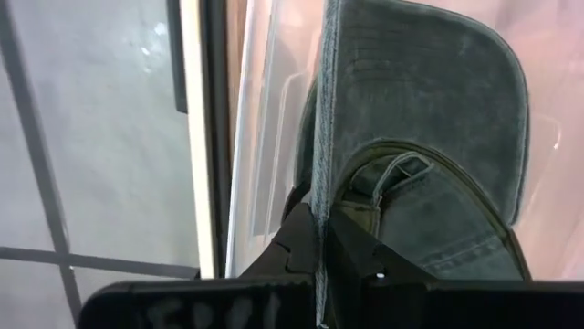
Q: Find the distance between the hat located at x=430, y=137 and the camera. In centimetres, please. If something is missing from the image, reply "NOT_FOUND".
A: 18.0
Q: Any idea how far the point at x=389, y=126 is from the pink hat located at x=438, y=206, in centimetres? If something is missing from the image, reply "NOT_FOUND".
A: NOT_FOUND
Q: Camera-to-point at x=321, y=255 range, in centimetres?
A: 9.3
